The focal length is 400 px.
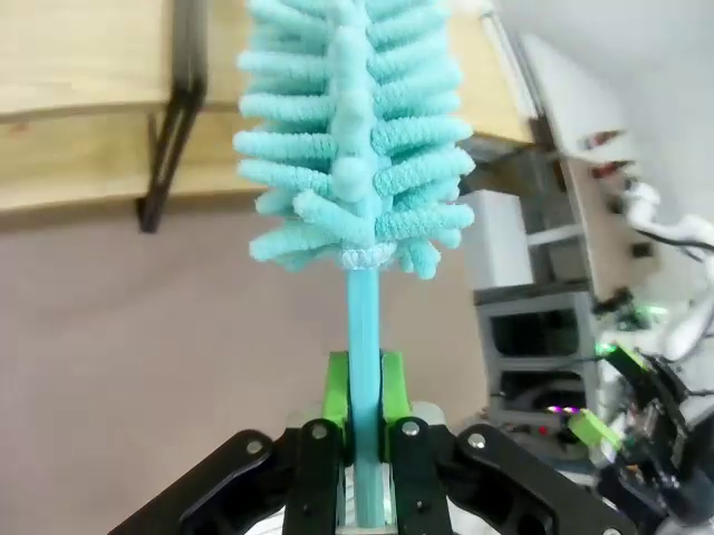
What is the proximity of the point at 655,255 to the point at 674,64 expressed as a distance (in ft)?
4.772

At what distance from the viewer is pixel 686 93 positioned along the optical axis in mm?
1966

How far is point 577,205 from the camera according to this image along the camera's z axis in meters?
1.459

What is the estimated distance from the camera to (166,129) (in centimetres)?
25.6

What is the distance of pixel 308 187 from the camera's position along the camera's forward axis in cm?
10.1

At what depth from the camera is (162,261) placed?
52.3 centimetres

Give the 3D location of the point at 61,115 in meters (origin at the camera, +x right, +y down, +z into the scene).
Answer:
(-0.187, -0.100, 0.194)

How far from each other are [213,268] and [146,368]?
17.4 cm

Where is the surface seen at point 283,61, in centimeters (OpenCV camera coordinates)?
(-2.0, -5.9, 10.1)

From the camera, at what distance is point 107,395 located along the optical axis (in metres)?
0.455

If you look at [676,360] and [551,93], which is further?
[551,93]

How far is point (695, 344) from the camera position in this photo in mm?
1133

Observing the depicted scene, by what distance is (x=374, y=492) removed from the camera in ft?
0.391

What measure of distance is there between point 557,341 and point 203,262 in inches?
83.88

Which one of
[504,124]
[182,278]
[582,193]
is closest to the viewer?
[504,124]

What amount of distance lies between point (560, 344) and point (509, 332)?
34.4 centimetres

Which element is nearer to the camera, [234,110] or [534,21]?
[234,110]

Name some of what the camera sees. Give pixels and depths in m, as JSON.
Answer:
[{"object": "shelves", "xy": [90, 112], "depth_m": 0.204}, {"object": "duster", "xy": [351, 146], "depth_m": 0.097}]
